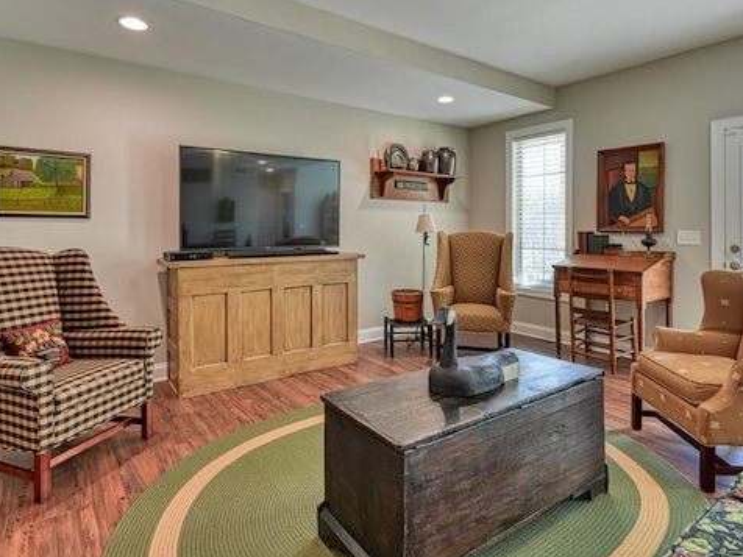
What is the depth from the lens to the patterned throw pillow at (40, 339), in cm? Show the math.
Edges: (7, 353), (65, 339)
Physical size across the line of sight ≈ 31.1 cm
Size in pixels = √((65 - 7)² + (353 - 339)²) = 60 px
Focal length ≈ 450 px
Distance from the camera = focal length · physical size / size in pixels = 450 · 31.1 / 60 = 233.2 cm
